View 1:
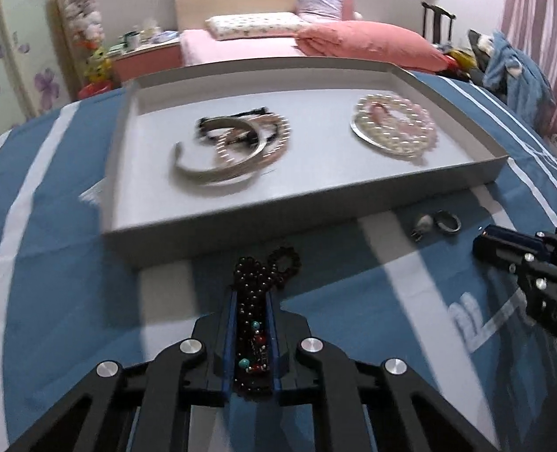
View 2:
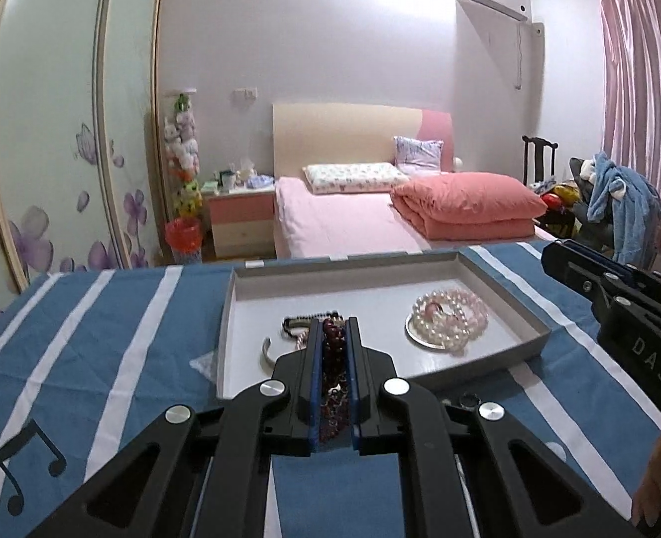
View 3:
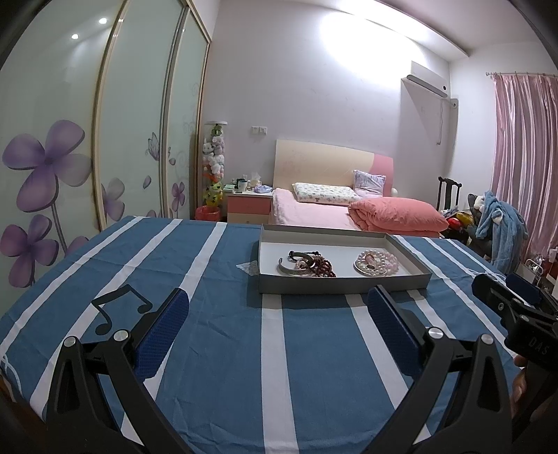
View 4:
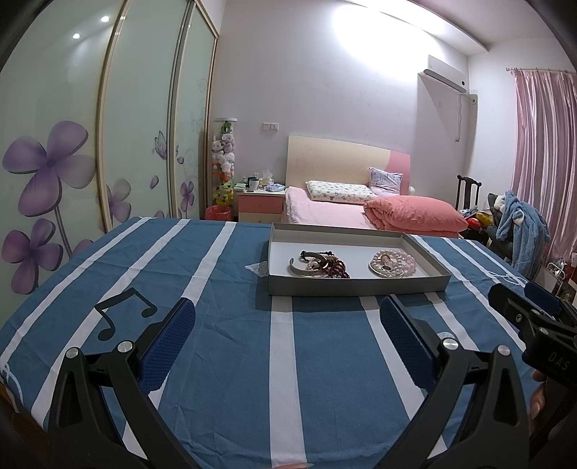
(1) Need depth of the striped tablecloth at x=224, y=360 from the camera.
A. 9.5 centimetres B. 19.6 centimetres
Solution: B
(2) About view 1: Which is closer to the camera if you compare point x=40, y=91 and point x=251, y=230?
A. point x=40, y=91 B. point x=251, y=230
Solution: B
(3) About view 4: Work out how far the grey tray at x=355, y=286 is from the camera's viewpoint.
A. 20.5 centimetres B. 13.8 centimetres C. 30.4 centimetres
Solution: C
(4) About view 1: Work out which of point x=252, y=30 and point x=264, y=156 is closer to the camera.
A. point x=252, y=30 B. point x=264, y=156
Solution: B
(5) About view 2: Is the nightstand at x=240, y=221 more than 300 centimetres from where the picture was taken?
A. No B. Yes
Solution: A
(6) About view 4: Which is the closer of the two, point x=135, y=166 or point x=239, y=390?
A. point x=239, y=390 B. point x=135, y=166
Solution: A
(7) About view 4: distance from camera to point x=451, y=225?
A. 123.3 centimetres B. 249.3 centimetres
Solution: A
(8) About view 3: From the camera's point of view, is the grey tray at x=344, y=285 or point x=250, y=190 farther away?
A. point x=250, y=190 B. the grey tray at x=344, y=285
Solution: A
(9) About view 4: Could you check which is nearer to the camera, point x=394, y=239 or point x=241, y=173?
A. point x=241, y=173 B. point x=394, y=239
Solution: B
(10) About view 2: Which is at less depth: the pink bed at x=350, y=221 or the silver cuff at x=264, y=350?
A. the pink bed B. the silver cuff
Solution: B
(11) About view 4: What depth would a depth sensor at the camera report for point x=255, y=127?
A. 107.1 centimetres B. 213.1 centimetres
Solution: B
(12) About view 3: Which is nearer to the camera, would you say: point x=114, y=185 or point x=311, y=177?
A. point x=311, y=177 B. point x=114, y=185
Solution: B
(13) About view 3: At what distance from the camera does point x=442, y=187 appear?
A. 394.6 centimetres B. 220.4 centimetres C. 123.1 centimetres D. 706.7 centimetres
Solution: B
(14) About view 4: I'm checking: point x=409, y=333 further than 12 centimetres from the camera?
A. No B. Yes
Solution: A
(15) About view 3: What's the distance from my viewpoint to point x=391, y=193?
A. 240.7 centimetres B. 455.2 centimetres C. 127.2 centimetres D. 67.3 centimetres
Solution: A
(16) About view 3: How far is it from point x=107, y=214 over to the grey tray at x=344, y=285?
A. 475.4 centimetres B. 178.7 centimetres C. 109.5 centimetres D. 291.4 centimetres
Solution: C
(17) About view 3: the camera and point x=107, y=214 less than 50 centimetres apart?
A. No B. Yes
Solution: A
